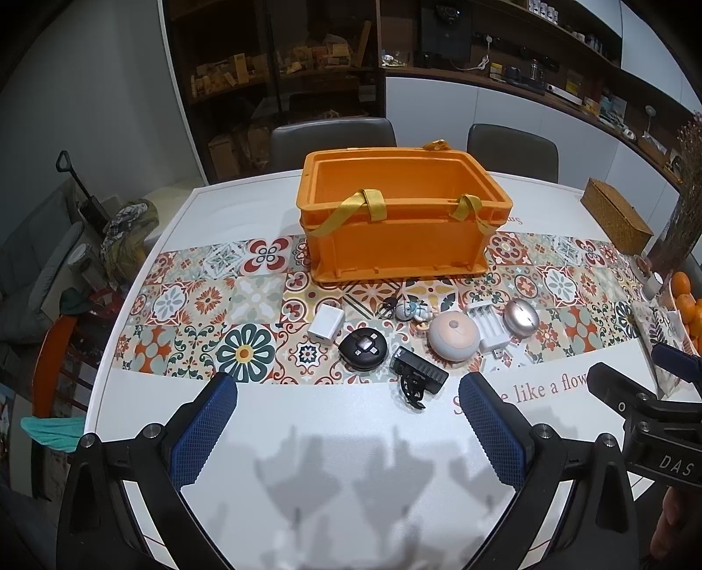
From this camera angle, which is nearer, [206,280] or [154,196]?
[206,280]

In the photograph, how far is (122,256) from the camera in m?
0.93

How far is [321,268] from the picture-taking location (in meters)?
0.41

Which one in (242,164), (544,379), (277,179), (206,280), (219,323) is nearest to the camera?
(544,379)

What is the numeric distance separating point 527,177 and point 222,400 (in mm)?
960

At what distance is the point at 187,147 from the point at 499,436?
1.81 m

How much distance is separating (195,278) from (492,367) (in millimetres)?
524

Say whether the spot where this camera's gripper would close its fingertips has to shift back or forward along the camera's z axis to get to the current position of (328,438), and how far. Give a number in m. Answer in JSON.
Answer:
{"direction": "forward", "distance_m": 0.155}

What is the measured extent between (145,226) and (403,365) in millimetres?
1357

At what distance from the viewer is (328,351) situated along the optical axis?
0.35 metres

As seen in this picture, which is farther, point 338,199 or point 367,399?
point 338,199

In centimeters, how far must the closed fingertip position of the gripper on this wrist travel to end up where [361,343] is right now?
20.1

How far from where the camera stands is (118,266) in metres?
0.94

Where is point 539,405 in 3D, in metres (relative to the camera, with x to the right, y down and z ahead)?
(0.262, 0.146, 0.279)

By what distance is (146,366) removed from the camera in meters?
0.34

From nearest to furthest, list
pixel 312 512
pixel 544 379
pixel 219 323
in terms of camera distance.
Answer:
pixel 312 512, pixel 544 379, pixel 219 323

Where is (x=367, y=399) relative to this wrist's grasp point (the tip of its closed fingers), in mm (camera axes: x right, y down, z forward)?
(24, 88, 183)

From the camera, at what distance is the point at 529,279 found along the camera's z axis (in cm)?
41.2

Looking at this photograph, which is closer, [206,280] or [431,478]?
[431,478]

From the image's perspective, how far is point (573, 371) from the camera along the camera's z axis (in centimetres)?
29.8

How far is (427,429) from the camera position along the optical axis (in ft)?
0.93

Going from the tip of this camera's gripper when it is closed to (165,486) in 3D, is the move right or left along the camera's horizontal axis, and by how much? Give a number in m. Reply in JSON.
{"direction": "left", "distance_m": 0.046}

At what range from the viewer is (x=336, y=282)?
41.2 centimetres

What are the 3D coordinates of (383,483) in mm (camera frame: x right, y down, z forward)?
(40, 207, 249)

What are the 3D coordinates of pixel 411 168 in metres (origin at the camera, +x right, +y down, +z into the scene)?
(0.116, -0.236, 0.439)

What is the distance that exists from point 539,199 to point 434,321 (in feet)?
1.91

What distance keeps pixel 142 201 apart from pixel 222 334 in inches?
49.84
